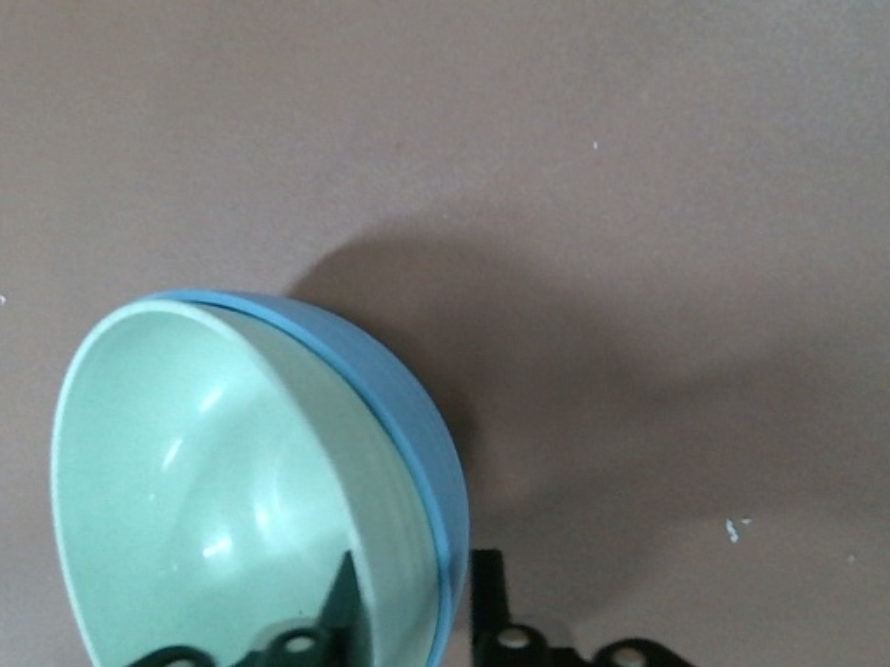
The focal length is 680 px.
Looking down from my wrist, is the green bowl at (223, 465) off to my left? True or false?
true
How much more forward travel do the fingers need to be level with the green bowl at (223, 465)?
approx. 0.048 meters
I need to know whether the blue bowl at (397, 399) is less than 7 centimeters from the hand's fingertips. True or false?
true
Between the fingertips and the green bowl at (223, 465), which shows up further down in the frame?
the fingertips
